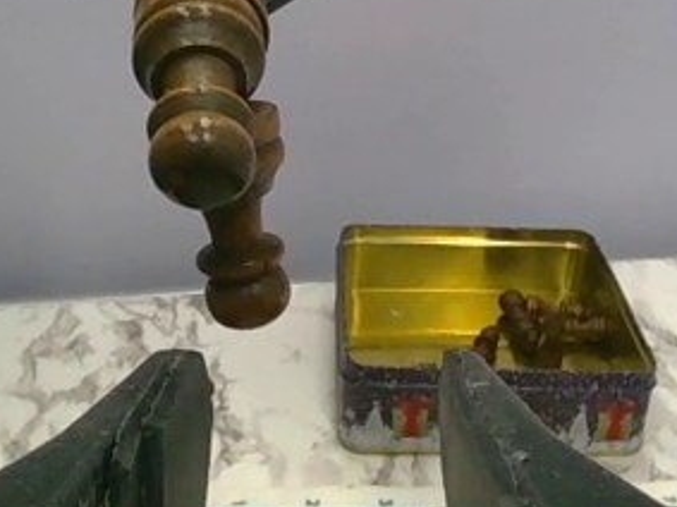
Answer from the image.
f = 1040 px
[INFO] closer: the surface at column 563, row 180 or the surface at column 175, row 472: surface at column 175, row 472
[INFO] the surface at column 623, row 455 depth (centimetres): 56.9
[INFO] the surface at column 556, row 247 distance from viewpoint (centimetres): 69.0
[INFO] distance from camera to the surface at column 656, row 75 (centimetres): 77.6
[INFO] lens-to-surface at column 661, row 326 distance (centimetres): 69.2
